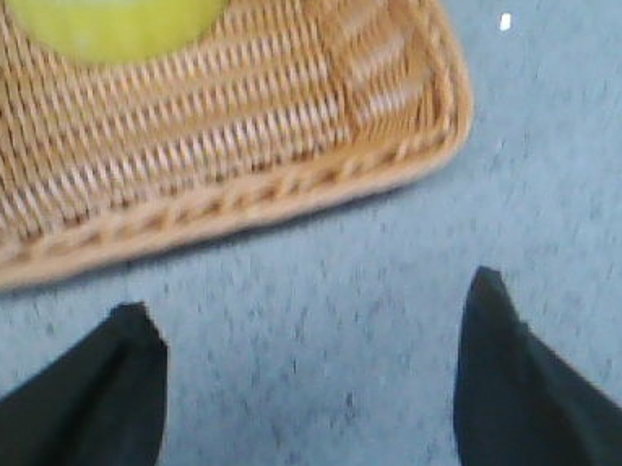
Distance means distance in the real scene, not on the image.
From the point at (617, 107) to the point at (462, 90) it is 118mm.
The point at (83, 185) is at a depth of 348mm.
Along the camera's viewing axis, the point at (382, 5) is 343mm out.
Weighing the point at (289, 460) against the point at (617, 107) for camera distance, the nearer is the point at (289, 460).
